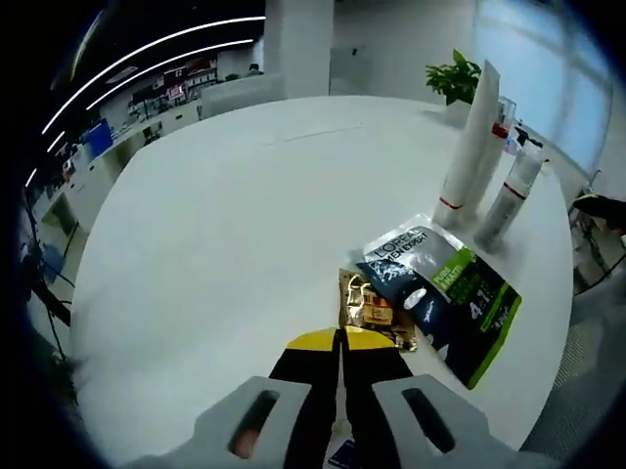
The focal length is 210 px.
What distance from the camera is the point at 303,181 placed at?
0.883ft

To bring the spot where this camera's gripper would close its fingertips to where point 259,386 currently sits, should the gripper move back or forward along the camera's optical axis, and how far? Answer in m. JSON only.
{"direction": "back", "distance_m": 0.070}

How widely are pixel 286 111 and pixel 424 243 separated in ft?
2.071

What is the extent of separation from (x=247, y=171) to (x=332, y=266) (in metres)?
0.215

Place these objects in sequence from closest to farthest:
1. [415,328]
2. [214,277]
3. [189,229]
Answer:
[415,328] < [214,277] < [189,229]

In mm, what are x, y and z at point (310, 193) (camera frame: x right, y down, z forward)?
(-28, -56, 249)

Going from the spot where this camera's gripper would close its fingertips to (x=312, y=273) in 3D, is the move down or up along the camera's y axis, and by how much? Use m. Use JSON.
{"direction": "up", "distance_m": 0.023}

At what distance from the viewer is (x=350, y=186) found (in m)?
0.264

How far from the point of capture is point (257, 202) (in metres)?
0.234

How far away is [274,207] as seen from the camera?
9.01 inches

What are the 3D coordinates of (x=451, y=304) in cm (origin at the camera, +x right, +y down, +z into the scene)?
(9.8, 5.3, 14.5)

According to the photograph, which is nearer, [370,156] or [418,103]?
[370,156]

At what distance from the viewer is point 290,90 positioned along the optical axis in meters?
2.063

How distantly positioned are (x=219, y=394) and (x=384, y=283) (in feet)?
0.505

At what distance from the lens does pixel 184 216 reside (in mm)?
216

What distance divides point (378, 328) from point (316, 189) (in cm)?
18.4

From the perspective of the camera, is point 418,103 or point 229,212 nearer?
point 229,212

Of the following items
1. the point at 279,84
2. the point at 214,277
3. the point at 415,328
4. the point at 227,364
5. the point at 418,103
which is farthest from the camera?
the point at 418,103

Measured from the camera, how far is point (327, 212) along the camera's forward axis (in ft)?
0.740

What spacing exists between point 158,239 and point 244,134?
0.350 meters

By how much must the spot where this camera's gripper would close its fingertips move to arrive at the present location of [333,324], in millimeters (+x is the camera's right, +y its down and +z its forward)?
(2, 11, 17)

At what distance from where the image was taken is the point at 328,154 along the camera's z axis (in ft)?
1.081

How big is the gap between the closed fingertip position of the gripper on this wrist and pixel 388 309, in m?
0.050

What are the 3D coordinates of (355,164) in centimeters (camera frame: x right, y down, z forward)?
(3.5, -11.8, 30.7)

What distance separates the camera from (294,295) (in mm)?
156

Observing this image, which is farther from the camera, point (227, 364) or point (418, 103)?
point (418, 103)

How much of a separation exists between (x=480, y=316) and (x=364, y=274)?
0.113m
